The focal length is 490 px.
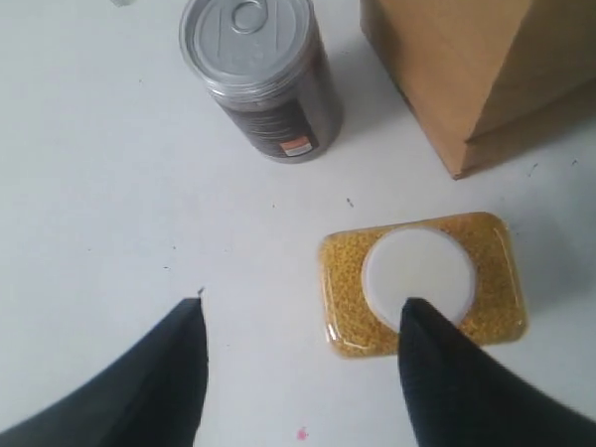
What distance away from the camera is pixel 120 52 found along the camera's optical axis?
0.419 meters

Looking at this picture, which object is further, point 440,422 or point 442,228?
point 442,228

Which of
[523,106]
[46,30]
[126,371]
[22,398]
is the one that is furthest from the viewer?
[46,30]

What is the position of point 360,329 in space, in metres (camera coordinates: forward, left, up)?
(0.198, -0.025, -0.042)

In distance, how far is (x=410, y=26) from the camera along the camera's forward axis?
0.784ft

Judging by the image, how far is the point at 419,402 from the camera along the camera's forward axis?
4.10 inches

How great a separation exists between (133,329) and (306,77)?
22.2 cm

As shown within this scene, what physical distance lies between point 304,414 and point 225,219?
5.73 inches

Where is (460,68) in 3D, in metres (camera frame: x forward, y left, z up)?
(0.214, -0.071, 0.068)

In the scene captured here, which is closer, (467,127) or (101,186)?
(467,127)

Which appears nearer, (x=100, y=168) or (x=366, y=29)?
(x=366, y=29)

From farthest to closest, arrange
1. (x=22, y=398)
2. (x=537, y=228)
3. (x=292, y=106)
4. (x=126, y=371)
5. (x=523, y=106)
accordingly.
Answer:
(x=22, y=398) → (x=537, y=228) → (x=292, y=106) → (x=523, y=106) → (x=126, y=371)

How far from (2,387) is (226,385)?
17.3cm

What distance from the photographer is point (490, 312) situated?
0.191m

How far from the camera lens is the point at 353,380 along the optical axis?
0.320m

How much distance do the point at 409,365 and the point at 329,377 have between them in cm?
22.5

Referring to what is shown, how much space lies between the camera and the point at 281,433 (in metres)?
0.322

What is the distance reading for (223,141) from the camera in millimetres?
380

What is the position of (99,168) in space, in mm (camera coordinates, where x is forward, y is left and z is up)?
(397, 161, 45)

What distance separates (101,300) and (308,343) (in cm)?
16.0

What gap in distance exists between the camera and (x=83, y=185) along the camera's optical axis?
15.62 inches

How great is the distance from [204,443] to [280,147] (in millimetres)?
202

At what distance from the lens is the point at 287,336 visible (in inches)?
13.23
